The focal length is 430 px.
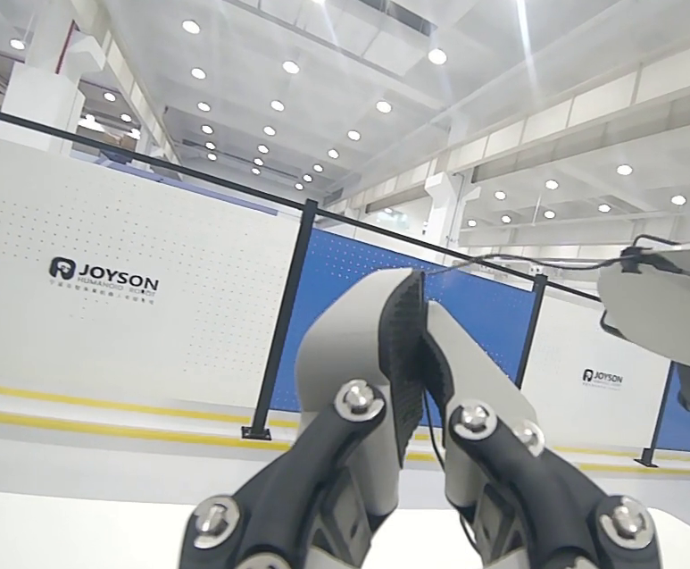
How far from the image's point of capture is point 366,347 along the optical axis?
0.103 m

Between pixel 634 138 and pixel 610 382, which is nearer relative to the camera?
pixel 610 382

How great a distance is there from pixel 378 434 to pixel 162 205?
6.738 ft

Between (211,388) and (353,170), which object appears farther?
(353,170)

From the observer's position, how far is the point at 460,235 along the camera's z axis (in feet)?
22.766

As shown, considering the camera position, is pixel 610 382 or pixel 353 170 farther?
pixel 353 170

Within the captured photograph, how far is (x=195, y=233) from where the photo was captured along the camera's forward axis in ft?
6.545

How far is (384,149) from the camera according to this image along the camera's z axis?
723.8cm

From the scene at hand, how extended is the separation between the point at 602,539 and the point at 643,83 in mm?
5588

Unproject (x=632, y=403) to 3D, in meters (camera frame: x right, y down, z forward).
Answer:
(2.011, 0.837, 2.685)

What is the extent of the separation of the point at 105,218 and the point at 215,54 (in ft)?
16.174

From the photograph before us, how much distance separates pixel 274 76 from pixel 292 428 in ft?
17.486

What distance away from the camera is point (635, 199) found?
539.1 cm

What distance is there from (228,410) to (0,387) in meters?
0.913

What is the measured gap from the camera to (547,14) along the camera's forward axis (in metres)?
4.182

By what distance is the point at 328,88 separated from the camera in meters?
6.120

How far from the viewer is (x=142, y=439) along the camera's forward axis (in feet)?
6.278

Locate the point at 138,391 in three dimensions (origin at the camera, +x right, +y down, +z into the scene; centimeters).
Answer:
(-92.7, 48.6, 205.4)

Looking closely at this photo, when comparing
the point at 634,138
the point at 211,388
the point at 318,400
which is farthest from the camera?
the point at 634,138

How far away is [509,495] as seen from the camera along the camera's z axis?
71 millimetres

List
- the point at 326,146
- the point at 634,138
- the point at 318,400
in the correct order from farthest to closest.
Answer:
1. the point at 326,146
2. the point at 634,138
3. the point at 318,400

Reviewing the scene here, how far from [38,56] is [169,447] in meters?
4.956

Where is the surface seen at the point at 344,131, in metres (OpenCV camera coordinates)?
(-0.002, -2.438, 7.000)
